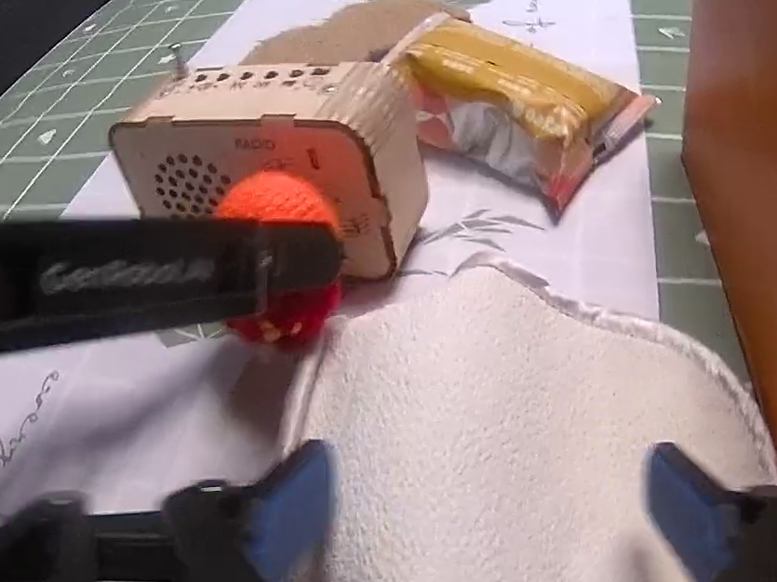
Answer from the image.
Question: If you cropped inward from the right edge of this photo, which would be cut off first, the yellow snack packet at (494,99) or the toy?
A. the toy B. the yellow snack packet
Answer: B.

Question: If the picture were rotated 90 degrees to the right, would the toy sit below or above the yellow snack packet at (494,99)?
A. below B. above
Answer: B.

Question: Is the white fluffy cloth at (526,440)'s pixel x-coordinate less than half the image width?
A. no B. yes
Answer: A.

